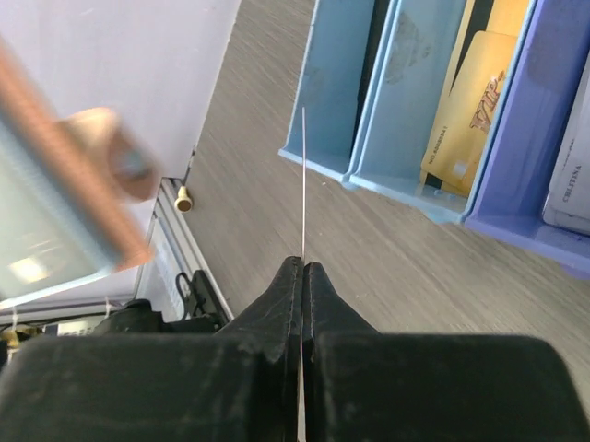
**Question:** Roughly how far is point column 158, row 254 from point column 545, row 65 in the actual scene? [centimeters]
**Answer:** 64.9 cm

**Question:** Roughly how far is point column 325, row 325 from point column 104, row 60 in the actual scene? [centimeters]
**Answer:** 55.5 cm

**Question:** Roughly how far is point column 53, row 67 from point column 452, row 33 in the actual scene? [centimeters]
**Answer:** 48.0 cm

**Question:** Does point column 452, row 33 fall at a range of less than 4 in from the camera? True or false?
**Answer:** false

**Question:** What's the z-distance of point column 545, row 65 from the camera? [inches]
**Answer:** 6.4 in

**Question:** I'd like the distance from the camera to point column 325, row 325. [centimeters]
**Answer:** 8.3 cm

